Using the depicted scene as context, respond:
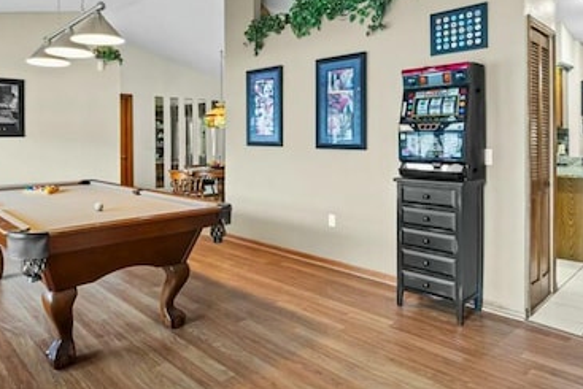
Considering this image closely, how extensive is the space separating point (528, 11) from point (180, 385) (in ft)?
10.4

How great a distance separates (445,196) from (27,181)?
4897 mm

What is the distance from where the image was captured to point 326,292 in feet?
12.6

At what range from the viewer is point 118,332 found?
294 centimetres

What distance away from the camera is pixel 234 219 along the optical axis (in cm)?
554

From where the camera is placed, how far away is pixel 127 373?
2.46 meters

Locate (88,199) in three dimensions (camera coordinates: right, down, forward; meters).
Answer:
(-1.56, 0.03, 3.38)

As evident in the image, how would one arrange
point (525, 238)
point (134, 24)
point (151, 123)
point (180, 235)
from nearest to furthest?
point (180, 235)
point (525, 238)
point (134, 24)
point (151, 123)

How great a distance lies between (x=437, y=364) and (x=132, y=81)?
7980 mm

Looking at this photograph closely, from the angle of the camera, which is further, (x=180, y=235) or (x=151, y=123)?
(x=151, y=123)

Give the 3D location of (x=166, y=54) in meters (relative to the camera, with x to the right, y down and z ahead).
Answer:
(-2.56, -2.85, 8.94)

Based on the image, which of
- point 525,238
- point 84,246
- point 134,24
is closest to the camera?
point 84,246

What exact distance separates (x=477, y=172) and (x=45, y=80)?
5.11 metres

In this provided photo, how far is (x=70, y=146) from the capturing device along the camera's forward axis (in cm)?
586

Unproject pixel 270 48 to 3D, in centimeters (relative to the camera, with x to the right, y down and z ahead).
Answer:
(-24, -158, 488)

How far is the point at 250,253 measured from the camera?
5009 millimetres

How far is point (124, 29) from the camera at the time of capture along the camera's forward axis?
746 centimetres

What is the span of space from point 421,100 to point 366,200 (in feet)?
3.86

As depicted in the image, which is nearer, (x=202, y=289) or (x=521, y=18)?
(x=521, y=18)

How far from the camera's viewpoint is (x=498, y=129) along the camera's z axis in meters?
3.45

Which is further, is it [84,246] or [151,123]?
[151,123]

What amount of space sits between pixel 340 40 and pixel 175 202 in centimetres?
224

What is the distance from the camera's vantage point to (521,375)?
2.69 m
